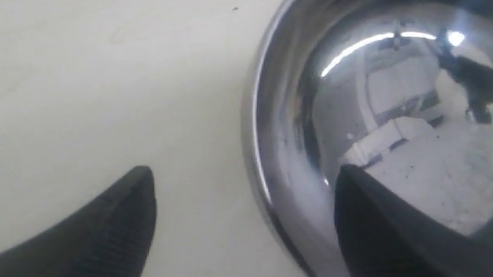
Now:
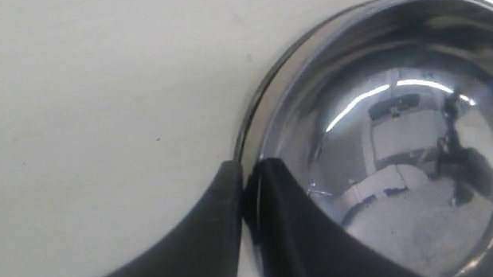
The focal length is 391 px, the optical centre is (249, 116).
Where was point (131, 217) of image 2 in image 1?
out of view
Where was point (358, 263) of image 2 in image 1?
on the gripper
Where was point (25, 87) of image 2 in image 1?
out of view
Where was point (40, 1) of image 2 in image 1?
out of view
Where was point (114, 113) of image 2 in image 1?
out of view
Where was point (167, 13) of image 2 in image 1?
out of view
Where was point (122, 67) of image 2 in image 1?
out of view
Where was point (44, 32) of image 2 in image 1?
out of view
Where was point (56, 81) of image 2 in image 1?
out of view
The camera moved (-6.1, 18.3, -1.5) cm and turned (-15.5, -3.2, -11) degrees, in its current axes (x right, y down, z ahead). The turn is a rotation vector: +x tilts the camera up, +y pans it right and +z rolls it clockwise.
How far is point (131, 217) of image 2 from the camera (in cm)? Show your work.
Same point in image 1: out of view, so can't triangulate
Depth by eye: about 21.3 cm
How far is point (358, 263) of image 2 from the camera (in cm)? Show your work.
Same point in image 1: it moves with the camera, so can't triangulate
Depth by eye: about 7.2 cm
